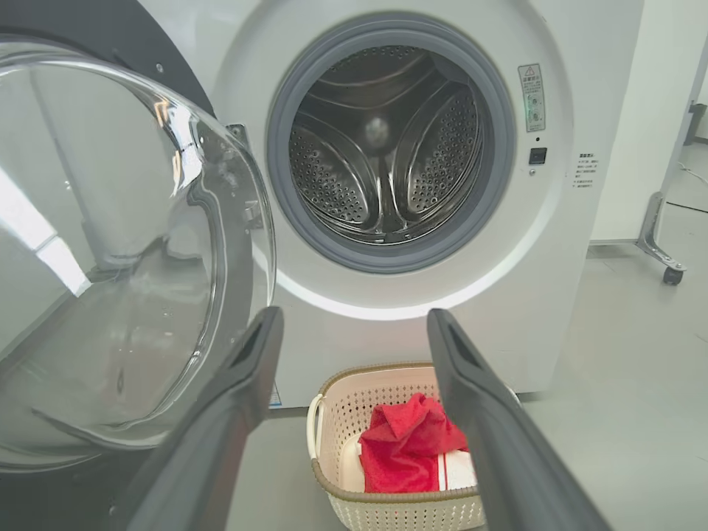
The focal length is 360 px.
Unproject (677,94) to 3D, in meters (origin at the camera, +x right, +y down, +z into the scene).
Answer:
(0.807, -0.428, 0.846)

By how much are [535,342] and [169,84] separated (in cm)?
58.9

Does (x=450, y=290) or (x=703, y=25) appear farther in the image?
(x=703, y=25)

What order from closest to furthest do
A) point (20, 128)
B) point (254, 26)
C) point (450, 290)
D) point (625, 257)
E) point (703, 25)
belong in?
point (20, 128), point (254, 26), point (450, 290), point (703, 25), point (625, 257)

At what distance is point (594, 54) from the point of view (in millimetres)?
375

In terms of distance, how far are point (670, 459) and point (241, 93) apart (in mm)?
798

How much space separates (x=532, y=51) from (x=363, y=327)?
1.356 ft

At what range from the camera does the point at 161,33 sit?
284 millimetres

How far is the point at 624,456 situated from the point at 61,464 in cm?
69.6

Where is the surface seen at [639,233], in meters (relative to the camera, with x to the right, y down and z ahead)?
(0.859, -0.096, 1.056)

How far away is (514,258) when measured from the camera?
19.86 inches

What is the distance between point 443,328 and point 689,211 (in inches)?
74.72

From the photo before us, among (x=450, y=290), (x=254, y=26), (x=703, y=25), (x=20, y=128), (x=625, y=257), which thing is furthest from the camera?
(x=625, y=257)

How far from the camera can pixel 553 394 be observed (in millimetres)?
658

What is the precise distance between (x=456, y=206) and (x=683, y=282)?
89.3cm

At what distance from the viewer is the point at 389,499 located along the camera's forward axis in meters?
0.375

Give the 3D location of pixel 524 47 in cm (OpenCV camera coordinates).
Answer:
(18.9, -24.2, 38.7)

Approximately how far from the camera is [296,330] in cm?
55.6

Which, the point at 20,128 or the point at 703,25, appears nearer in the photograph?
the point at 20,128

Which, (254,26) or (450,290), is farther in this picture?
(450,290)

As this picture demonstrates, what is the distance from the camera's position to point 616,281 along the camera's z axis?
0.987 metres

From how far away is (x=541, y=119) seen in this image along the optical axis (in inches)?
16.80

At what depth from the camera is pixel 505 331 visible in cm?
55.9
